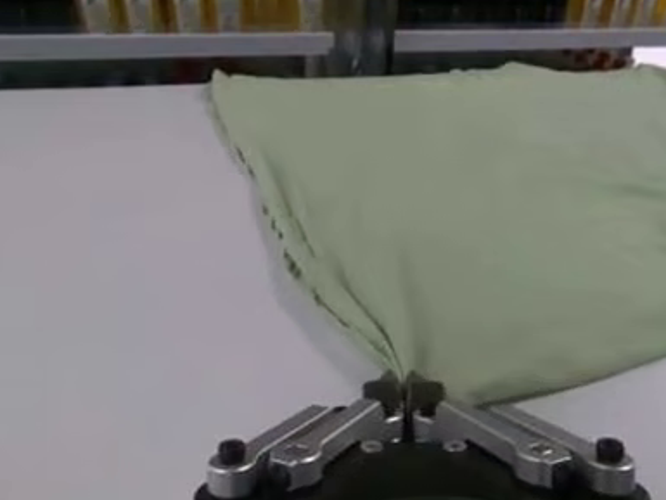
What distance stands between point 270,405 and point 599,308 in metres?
0.17

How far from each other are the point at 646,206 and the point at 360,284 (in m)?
0.21

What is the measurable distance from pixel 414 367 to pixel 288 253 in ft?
0.32

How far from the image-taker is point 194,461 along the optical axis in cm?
20.3

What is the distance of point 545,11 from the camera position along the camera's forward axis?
1.18 m

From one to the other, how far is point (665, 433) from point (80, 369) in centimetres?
23.7

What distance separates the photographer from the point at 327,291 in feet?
0.91

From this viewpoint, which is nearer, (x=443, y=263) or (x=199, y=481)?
(x=199, y=481)

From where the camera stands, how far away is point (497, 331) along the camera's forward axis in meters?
0.26

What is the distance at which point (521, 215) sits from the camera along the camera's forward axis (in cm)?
34.7

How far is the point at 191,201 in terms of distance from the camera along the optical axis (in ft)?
1.18

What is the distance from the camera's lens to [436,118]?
1.580 feet

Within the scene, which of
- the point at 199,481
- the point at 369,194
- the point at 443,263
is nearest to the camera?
the point at 199,481

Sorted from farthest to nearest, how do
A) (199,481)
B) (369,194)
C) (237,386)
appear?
(369,194) → (237,386) → (199,481)

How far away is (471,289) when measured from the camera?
0.28m

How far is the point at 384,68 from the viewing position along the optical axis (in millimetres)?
1032

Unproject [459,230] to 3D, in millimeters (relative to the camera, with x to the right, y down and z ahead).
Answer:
(74, -11, 331)

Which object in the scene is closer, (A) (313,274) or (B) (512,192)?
(A) (313,274)

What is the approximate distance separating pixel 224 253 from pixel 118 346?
82 millimetres

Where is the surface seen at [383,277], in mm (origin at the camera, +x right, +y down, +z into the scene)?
(26, 14, 287)

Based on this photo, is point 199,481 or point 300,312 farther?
point 300,312

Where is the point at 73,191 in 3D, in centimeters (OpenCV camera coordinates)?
(-16.2, -3.7, 36.7)

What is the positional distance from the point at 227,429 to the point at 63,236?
171mm
